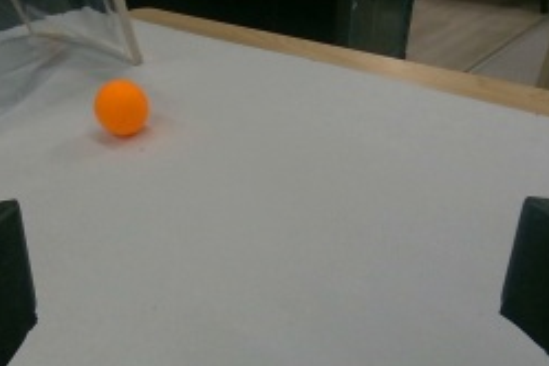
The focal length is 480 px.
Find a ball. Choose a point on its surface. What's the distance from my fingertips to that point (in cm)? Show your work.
Where the fingertips would meet: pixel (270, 252), depth ≈ 11.2 cm
Ball: pixel (122, 106), depth ≈ 34.7 cm
Ahead = object depth - fingertip depth = 34.7 - 11.2 = 23.5 cm
Right of the fingertips ≈ -8.9 cm
Down from the fingertips ≈ -9.2 cm
Distance = √(ahead² + right² + down²) = √(23.5² + (-8.9)² + (-9.2)²) = 26.8 cm
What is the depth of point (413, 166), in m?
0.311
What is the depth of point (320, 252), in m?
0.252
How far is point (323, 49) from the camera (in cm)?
54.7
